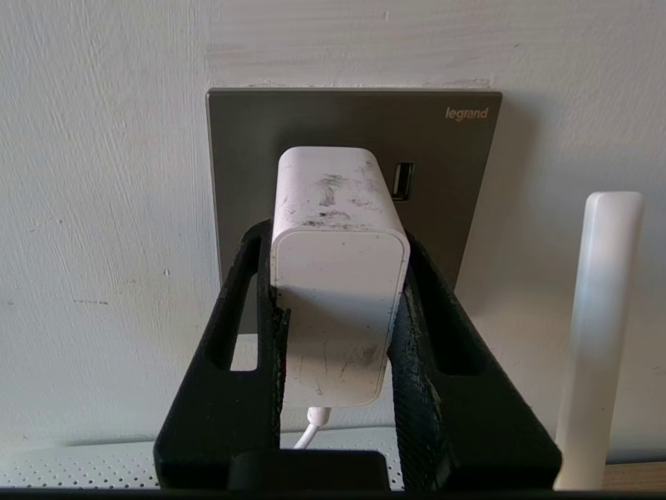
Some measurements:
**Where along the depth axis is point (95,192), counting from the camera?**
approximately 5.6 inches

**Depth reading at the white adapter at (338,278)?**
approximately 3.9 inches

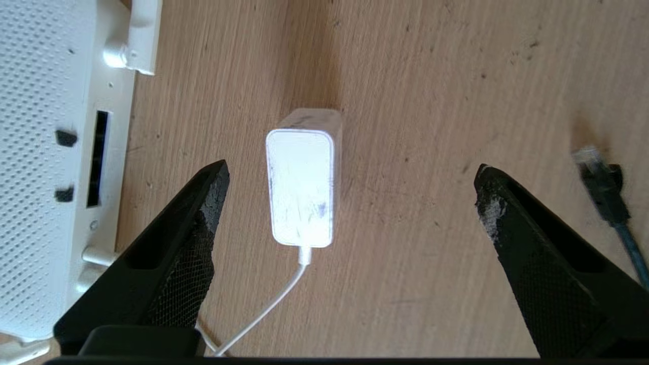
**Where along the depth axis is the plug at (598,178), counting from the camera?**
approximately 6.8 inches

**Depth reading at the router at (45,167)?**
approximately 7.2 inches

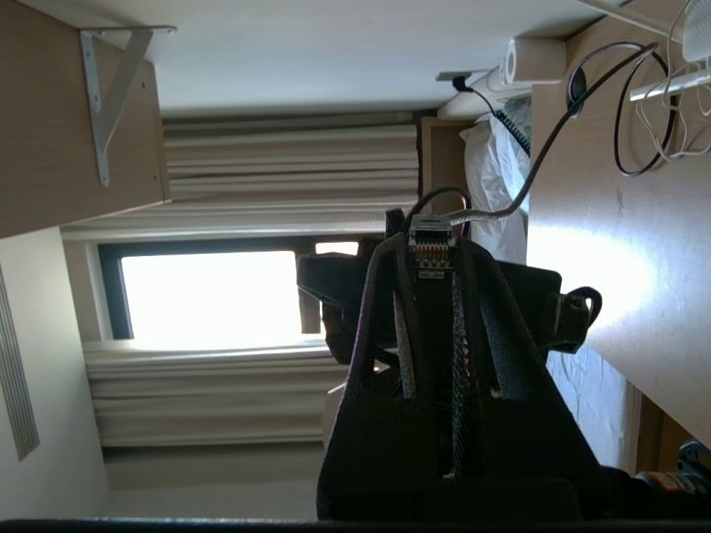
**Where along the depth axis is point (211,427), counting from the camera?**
approximately 117.0 inches

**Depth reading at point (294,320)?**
approximately 119.2 inches

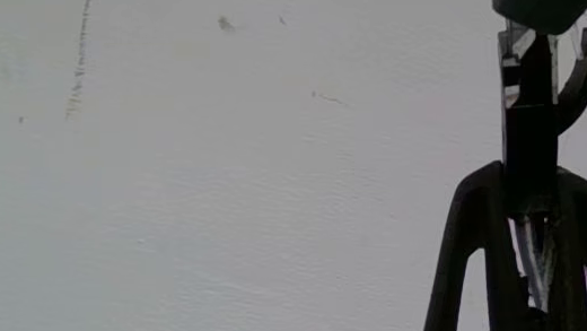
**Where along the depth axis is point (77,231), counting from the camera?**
approximately 12.8 inches

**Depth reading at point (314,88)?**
approximately 13.7 inches

